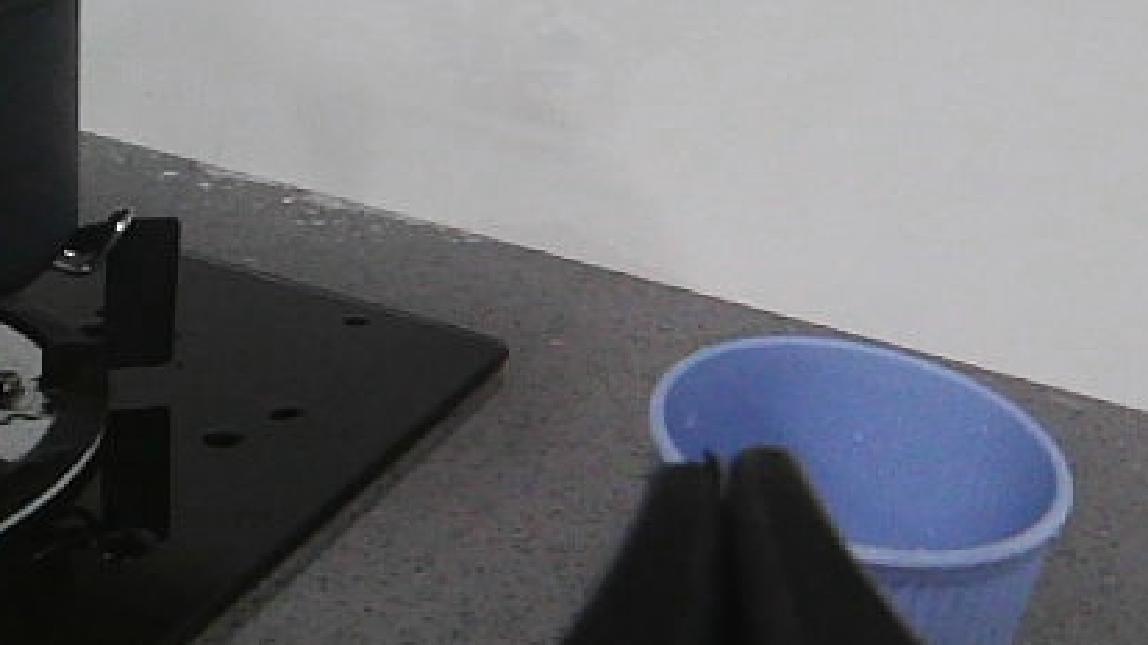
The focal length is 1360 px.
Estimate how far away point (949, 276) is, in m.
0.541
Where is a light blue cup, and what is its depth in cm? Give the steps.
Position in the image: (904, 457)
Endpoints: (718, 344), (1039, 583)
Span in pixels = sqrt((1039 - 718)**2 + (583 - 344)**2) = 400 px
True span ~ 8.1 cm
Depth = focal length * true span / span in pixels = 1360 * 8.1 / 400 = 27.5 cm
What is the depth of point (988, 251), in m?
0.533
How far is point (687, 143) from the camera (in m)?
0.557
